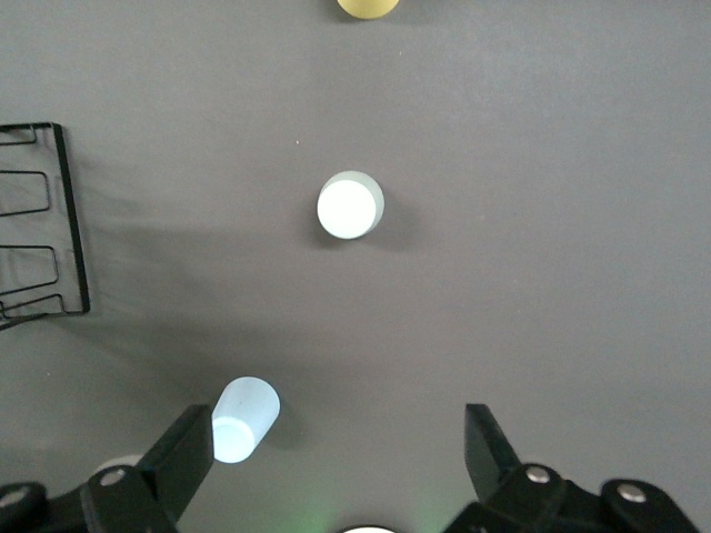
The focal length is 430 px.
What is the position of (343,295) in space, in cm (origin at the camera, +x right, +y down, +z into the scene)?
(-1.8, 3.3, 51.7)

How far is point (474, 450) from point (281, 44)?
46.0 centimetres

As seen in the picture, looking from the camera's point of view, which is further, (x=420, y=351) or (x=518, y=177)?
(x=420, y=351)

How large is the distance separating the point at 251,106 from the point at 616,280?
465 mm

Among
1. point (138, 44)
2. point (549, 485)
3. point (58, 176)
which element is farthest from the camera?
point (58, 176)

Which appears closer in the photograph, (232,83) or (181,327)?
(232,83)

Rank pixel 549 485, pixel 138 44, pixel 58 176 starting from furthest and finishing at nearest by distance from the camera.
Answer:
pixel 58 176
pixel 138 44
pixel 549 485

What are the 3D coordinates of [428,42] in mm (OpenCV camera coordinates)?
(75, -242, 458)

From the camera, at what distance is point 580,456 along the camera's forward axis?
548 mm

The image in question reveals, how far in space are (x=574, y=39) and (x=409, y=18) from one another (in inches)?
6.98

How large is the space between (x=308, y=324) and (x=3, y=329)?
1.253ft

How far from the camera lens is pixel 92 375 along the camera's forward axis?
0.548 m

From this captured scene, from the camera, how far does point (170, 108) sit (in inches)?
18.91

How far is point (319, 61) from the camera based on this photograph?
18.31 inches

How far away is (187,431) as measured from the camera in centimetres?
13.0

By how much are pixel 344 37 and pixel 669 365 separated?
543 millimetres

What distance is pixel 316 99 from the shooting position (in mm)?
473

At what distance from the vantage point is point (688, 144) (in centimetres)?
47.0

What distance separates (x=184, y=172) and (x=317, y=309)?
221mm

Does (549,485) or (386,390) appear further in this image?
(386,390)

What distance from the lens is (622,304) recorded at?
0.507m

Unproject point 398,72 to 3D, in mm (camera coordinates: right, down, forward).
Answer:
(43, -212, 465)

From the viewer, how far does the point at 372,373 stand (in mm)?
535
